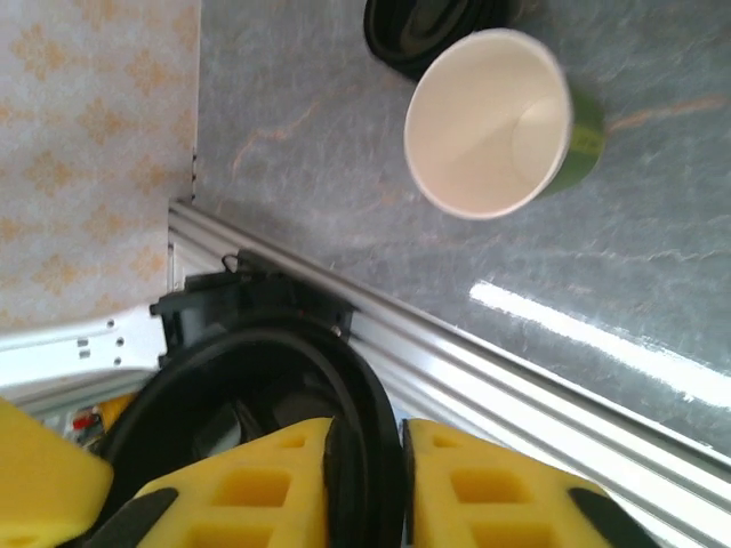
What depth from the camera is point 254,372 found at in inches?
5.21

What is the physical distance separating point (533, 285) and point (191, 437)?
260 mm

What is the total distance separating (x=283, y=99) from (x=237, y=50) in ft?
0.36

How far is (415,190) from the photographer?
0.38m

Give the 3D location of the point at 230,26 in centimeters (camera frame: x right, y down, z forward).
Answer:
(-16.6, -29.0, 52.7)

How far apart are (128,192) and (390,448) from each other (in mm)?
683

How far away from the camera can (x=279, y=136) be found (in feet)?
1.62

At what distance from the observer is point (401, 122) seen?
38.2 cm

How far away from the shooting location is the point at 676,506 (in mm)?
282

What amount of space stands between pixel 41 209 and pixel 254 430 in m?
0.61

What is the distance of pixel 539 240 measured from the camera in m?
0.32

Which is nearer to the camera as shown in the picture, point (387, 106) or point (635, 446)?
point (635, 446)

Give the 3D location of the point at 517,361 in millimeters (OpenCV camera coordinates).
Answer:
(113, 70, 342)

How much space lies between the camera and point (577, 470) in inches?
12.71

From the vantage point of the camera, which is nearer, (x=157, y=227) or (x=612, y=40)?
(x=612, y=40)

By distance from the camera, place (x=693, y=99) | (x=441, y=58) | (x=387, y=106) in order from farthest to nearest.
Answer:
(x=387, y=106) → (x=693, y=99) → (x=441, y=58)

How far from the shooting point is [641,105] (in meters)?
0.26

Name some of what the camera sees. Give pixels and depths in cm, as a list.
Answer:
- cup (489,120): 28.5 cm
